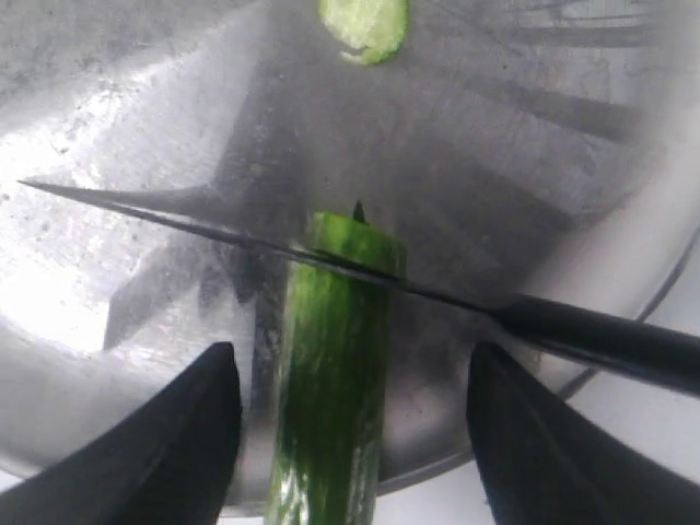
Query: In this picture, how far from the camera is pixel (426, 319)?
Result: 0.14m
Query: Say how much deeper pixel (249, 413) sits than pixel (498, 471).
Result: 0.03m
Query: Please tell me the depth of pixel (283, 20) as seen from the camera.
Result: 0.13m
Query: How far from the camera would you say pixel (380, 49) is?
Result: 0.13m
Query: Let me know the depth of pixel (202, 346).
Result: 0.14m
